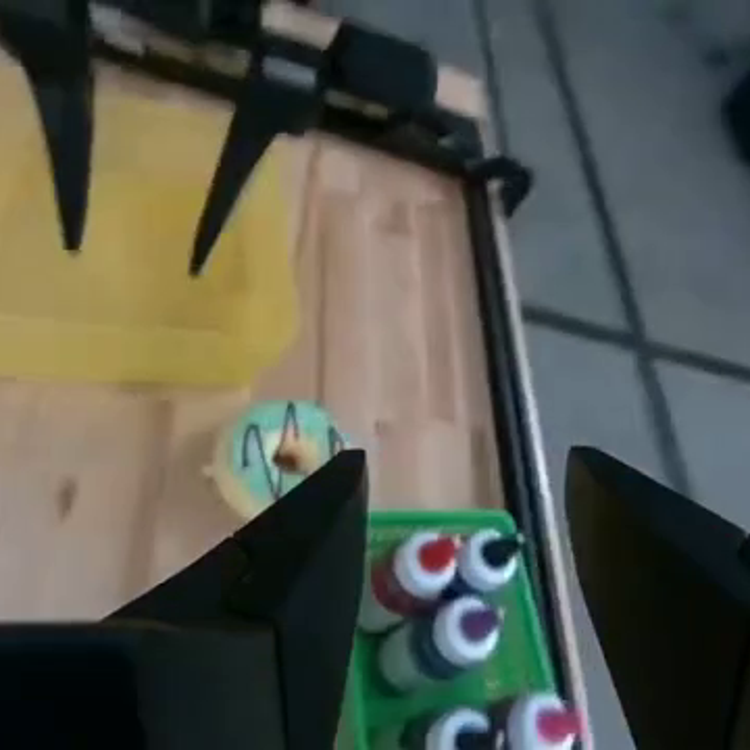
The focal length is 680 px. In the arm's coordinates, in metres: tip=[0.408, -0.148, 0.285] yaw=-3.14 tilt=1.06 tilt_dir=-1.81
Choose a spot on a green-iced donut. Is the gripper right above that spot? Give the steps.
Green-iced donut: at (284, 438)
Where the gripper would land: (202, 745)
Offset right in the image ≈ 0.014 m
Offset up in the image ≈ 0.160 m
Image right, in the arm's axes = (cos(yaw), sin(yaw)) = (cos(-3.14), sin(-3.14)) = (-1.000, -0.002)
Image up, in the arm's axes = (-sin(yaw), cos(yaw)) = (0.002, -1.000)
Move = offset right * image right + offset up * image up = 0.014 * (-1.000, -0.002) + 0.160 * (0.002, -1.000) = (-0.014, -0.160) m
Goal = tip + move = (0.408, -0.148) + (-0.014, -0.160) = (0.394, -0.308) m
Distance to move = sqrt((-0.014)^2 + (-0.160)^2) = 0.161 m
Lined up (within 0.02 m)? 0.161 >= 0.02, so no
